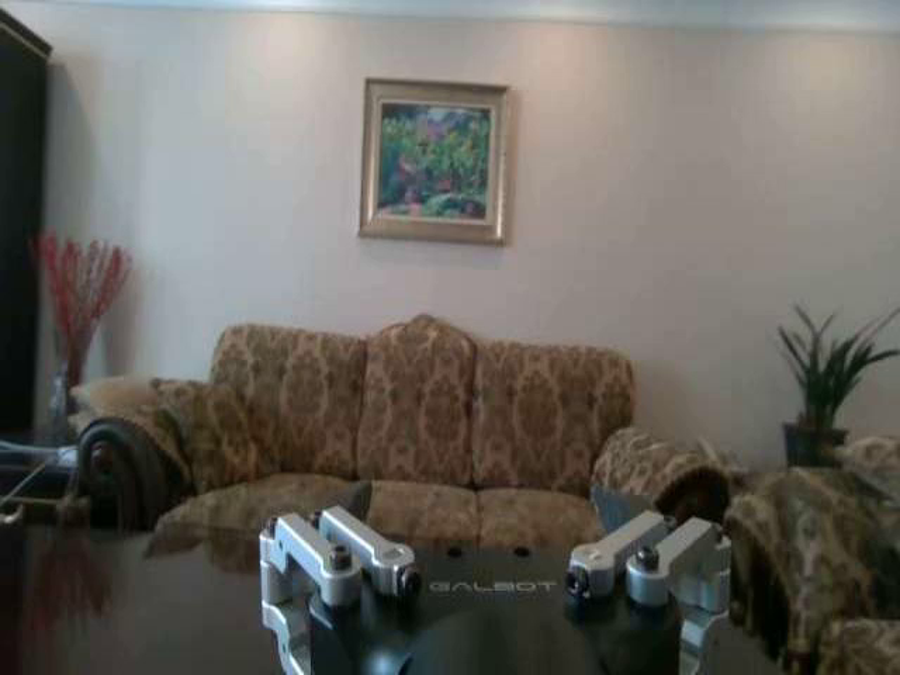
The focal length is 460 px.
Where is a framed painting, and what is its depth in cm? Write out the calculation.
Location: (432, 134)
Edge pixels: (364, 158), (505, 165)
Span in pixels = sqrt((505 - 364)**2 + (165 - 158)**2) = 141 px
True span ~ 77.0 cm
Depth = focal length * true span / span in pixels = 460 * 77.0 / 141 = 251.2 cm
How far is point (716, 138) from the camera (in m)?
2.440
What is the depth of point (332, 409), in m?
2.135
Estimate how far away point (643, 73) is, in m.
2.459
